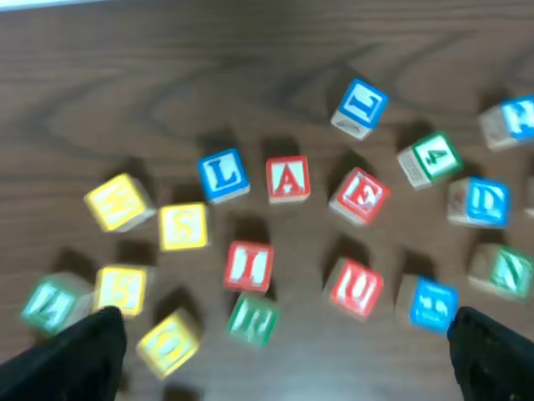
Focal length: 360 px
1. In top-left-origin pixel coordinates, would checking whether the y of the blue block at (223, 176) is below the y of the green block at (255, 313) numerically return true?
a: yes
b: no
a
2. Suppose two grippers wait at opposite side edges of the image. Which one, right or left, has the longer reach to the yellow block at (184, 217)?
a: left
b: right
b
